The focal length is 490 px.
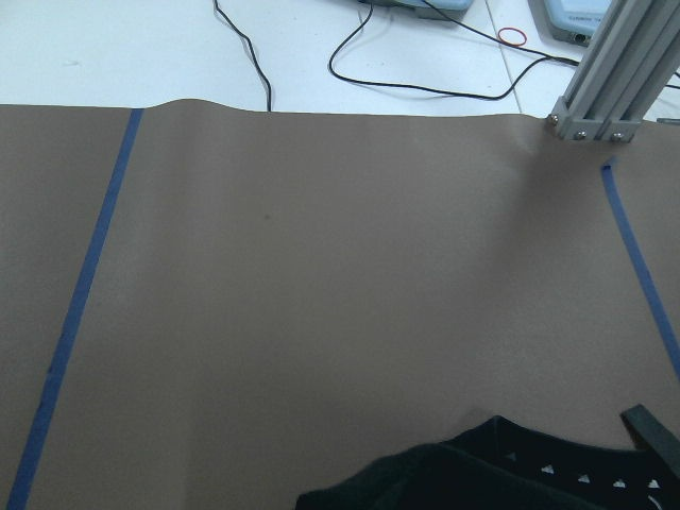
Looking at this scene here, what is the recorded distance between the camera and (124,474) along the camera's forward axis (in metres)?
0.27

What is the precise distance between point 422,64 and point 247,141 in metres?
0.34

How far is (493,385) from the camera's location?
0.31m

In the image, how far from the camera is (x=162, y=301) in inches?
13.10

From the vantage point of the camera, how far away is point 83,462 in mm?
276

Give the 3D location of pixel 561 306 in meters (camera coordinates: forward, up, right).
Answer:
(0.344, -0.034, 0.154)

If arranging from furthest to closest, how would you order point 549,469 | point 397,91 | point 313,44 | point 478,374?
point 313,44, point 397,91, point 478,374, point 549,469

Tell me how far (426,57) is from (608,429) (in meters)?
0.52

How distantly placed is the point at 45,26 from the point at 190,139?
16.69 inches

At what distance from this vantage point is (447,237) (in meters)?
0.37

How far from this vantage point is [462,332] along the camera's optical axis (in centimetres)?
33.0

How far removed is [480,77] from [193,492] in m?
0.59

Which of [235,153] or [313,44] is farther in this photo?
[313,44]

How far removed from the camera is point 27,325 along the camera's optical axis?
32.0 centimetres

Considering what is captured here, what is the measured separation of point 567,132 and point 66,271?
16.04 inches

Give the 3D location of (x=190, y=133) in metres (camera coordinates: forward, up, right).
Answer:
(0.417, 0.105, -0.126)

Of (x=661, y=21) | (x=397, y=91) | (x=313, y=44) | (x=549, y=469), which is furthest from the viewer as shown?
(x=313, y=44)

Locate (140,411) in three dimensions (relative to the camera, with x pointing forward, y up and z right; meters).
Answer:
(0.293, -0.091, -0.118)

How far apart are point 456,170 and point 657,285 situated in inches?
6.71

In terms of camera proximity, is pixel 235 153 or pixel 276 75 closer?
pixel 235 153

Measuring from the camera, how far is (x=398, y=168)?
408 mm

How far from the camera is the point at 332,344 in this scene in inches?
12.64

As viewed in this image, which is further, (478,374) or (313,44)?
(313,44)
